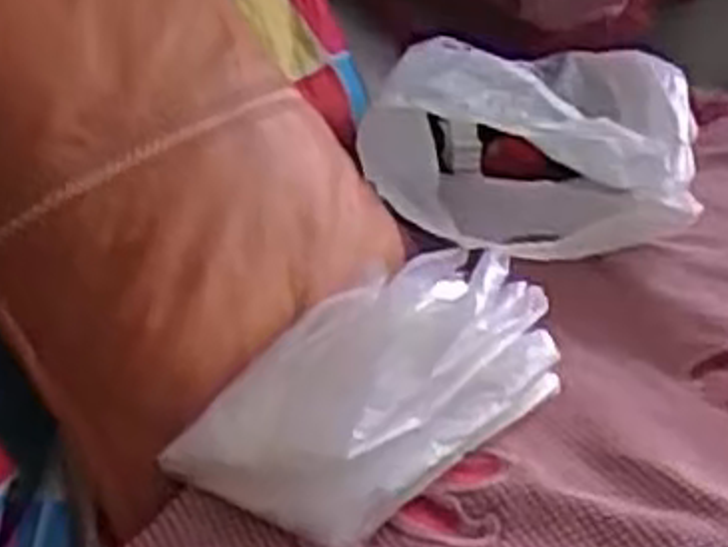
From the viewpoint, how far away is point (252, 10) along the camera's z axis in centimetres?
120.5

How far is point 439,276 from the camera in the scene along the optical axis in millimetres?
883

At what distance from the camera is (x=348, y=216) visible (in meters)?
1.001

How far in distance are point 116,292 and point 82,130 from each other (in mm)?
103

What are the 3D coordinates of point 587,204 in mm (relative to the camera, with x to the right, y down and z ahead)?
(183, -56, 1121)

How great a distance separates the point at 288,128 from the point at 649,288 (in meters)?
0.289

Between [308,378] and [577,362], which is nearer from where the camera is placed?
[308,378]

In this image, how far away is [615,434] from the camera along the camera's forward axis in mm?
857

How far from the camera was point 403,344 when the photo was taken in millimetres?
843

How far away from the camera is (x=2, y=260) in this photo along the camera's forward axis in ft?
2.710

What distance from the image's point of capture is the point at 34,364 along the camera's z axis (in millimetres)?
835

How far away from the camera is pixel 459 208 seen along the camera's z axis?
45.26 inches

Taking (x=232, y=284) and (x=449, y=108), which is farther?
(x=449, y=108)

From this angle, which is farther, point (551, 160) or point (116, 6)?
point (551, 160)

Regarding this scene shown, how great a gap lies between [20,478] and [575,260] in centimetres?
44.9

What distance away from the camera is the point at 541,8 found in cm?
135.7

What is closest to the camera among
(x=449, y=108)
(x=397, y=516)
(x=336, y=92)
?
(x=397, y=516)

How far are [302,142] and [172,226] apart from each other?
19.3 centimetres

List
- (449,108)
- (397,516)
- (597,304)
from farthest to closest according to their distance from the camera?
(449,108)
(597,304)
(397,516)

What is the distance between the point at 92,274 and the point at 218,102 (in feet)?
0.551

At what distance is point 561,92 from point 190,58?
0.367 m

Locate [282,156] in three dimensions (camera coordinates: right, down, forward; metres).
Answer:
(-0.058, -0.083, 0.975)

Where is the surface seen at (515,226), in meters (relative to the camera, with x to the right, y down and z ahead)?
(0.126, -0.039, 1.135)
